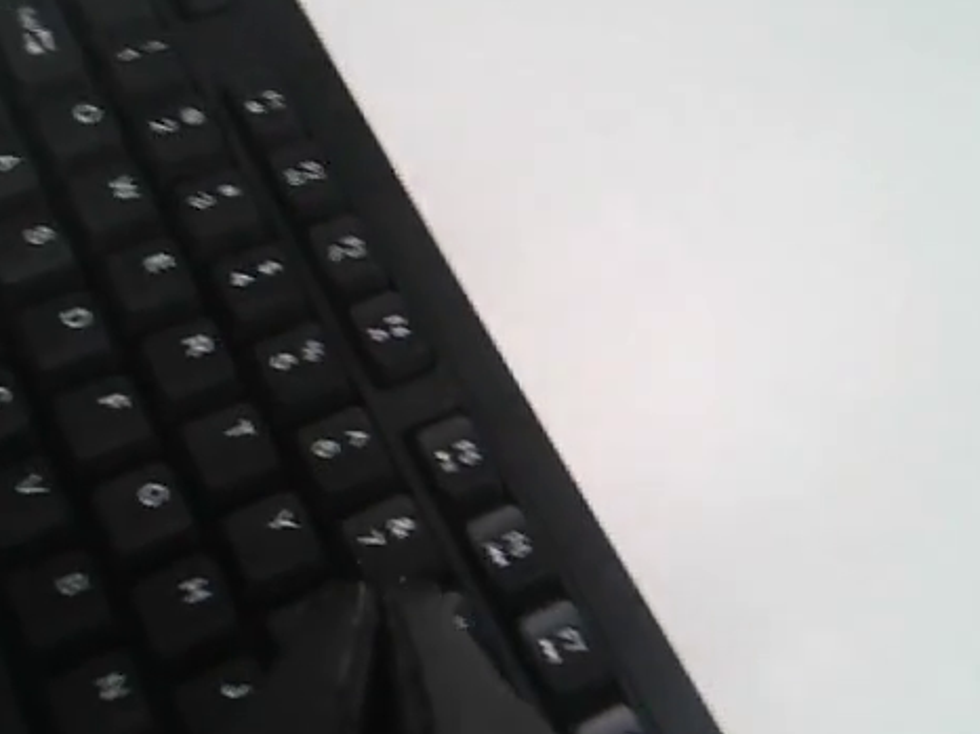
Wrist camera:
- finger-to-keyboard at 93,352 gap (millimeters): 107
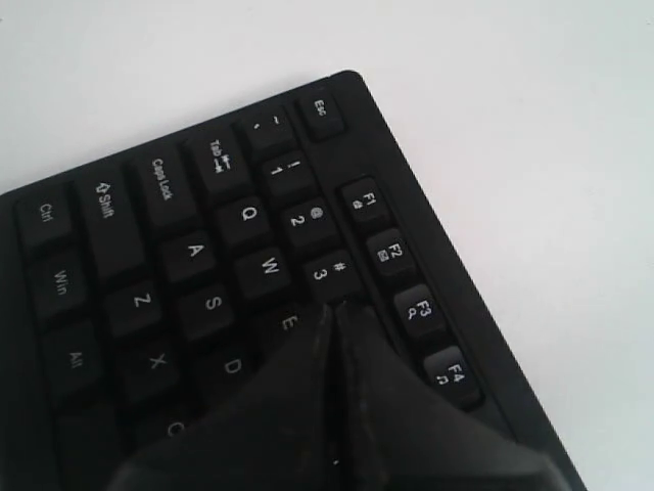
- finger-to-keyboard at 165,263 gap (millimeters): 68
